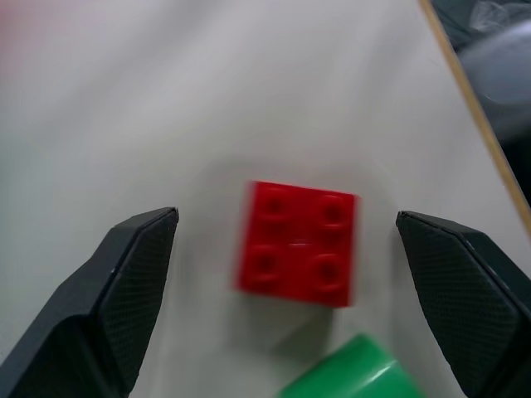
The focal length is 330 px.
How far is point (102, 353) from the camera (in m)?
0.061
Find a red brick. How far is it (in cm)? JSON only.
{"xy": [299, 244], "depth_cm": 9.2}
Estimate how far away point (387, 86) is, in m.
0.127
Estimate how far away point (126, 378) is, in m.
0.066
